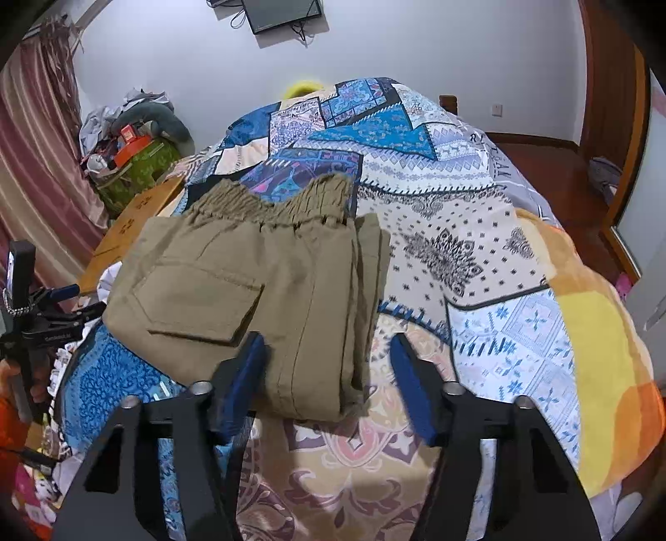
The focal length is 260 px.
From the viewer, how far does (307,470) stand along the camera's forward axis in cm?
9.7

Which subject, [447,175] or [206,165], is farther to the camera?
[206,165]

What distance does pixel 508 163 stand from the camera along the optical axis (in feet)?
1.257

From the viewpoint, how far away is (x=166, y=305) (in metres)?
0.154

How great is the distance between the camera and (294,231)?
0.205 meters

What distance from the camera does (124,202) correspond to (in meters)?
1.376

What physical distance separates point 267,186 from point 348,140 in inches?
7.14

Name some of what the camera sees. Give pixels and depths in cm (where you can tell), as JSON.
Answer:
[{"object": "khaki pants", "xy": [267, 287], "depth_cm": 16.0}, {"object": "patchwork quilt", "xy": [479, 258], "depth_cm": 26.3}, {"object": "wooden door", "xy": [608, 83]}]

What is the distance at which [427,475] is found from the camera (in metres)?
0.096

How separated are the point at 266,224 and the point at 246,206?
4.2 cm

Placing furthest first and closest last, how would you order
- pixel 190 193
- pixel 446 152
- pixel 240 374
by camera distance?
pixel 190 193
pixel 446 152
pixel 240 374

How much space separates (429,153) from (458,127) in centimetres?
13.2

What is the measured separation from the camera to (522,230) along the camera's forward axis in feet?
0.795

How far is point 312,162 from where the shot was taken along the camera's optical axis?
1.263 feet

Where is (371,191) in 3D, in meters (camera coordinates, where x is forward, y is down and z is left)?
(0.377, -0.130, -0.069)

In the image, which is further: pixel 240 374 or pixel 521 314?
pixel 521 314

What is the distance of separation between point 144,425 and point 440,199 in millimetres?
410

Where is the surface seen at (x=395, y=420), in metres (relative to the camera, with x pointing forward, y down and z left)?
(0.117, 0.077, -0.037)
